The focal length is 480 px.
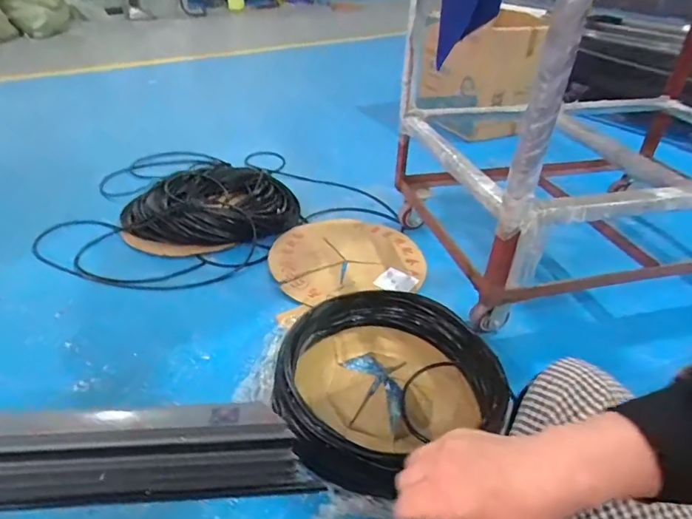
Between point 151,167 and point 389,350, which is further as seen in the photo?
point 151,167

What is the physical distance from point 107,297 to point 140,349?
0.774 ft

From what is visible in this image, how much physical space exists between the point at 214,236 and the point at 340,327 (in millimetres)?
519

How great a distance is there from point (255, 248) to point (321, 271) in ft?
0.78

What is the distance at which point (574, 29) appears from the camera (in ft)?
2.70

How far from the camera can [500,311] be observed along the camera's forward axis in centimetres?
120.2

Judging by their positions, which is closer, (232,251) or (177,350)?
(177,350)

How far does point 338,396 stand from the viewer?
1.03m

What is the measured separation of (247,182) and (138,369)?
80.2 centimetres

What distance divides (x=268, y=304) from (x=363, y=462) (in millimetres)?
567

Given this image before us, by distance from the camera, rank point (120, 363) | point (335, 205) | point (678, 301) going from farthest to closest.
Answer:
point (335, 205) → point (678, 301) → point (120, 363)

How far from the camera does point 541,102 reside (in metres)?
0.84

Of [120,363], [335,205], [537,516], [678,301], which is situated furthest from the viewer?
[335,205]

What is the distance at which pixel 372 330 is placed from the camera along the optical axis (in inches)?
47.07

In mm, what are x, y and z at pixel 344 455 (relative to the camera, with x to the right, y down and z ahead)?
(-3, 345, 841)

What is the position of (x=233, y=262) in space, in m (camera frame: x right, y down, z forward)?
(-0.338, 0.010, 1.437)

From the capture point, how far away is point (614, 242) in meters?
1.43

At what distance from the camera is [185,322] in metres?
1.24

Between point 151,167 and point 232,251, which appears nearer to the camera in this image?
point 232,251

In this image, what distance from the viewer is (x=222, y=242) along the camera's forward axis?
1450 mm

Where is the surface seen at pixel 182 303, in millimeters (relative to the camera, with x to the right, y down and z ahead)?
(-445, 120, 1300)

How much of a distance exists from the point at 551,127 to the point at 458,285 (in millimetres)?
551

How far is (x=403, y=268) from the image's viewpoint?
4.669 feet
